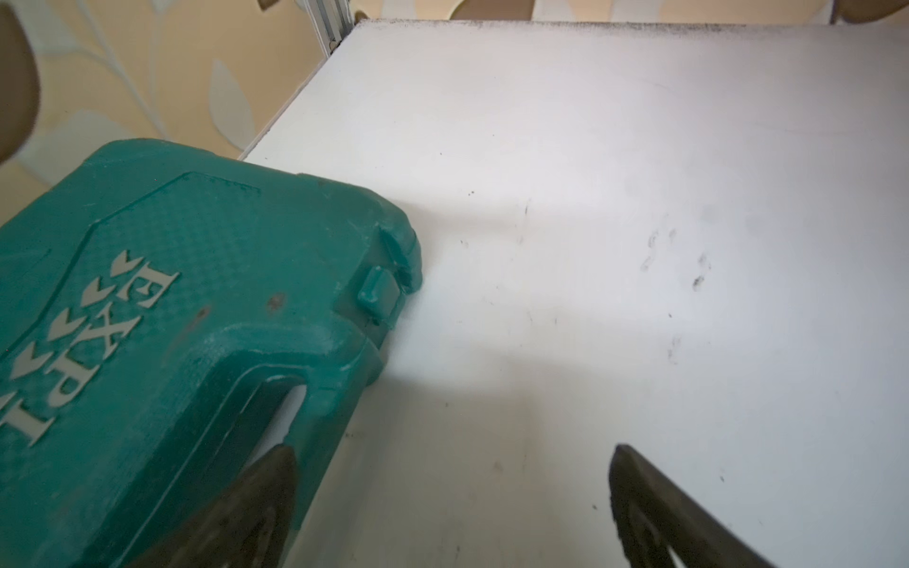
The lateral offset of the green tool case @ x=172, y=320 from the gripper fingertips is 10.5 cm left.
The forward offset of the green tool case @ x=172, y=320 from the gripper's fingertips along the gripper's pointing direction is 3.7 cm.
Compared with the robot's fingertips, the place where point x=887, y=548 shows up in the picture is lower.
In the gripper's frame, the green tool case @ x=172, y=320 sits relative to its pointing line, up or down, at 2.4 cm up.
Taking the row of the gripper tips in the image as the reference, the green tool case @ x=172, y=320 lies above it.
